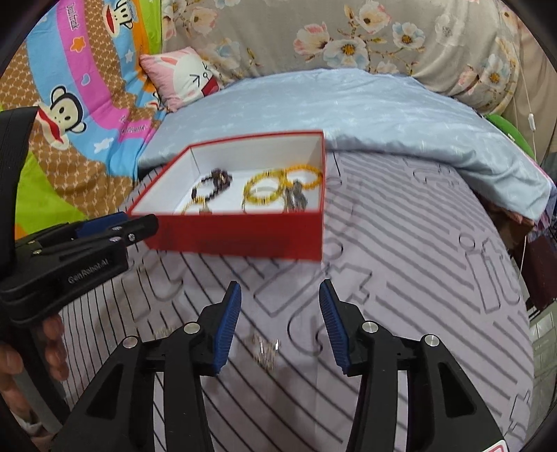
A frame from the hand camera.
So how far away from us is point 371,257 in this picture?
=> 204 mm.
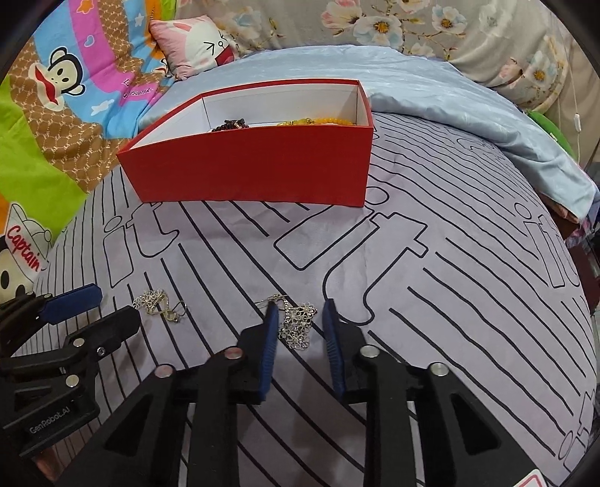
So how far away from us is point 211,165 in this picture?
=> 159 mm.
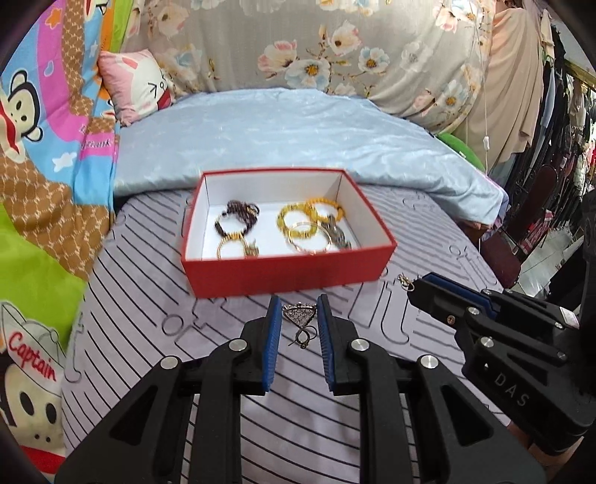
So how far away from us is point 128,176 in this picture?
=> 342 mm.
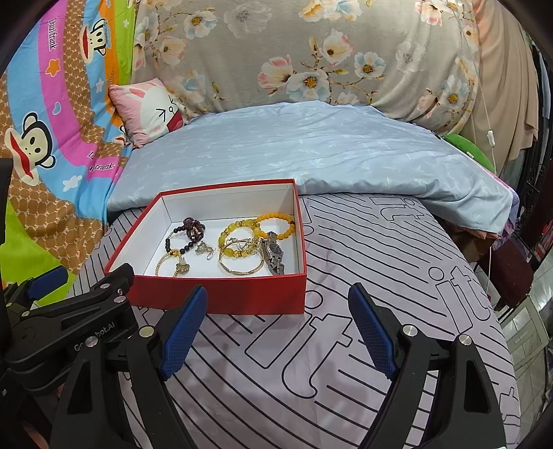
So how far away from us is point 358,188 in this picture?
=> 377 mm.
